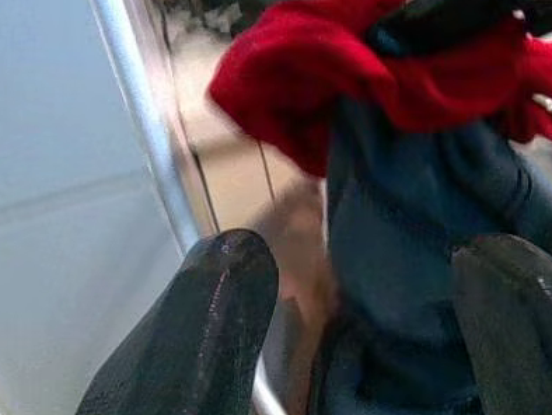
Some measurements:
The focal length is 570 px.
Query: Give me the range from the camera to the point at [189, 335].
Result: About 69mm
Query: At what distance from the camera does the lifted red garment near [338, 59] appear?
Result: About 248mm
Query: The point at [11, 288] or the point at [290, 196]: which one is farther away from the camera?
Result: The point at [290, 196]
